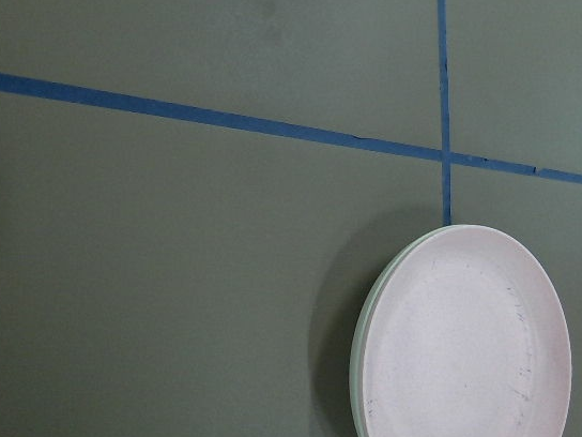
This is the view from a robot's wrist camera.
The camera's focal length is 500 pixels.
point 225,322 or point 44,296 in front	point 44,296
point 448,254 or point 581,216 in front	point 448,254
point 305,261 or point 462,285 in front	point 305,261
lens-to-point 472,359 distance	421 millimetres
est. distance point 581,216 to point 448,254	228 millimetres
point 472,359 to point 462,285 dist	63 millimetres
